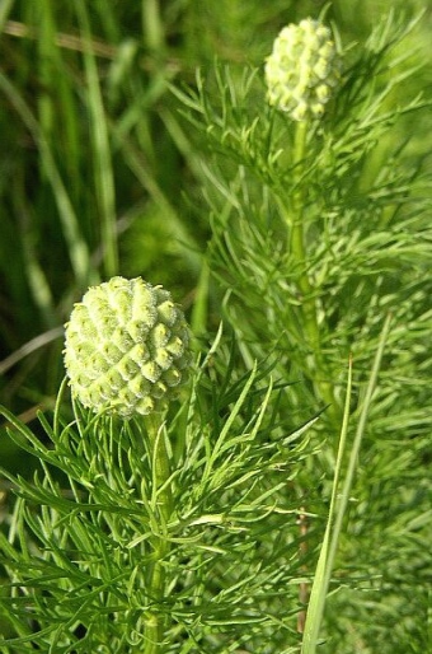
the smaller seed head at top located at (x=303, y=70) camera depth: 277 millimetres
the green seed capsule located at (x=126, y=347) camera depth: 225 millimetres
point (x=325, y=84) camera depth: 278 millimetres
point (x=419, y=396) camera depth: 321 millimetres
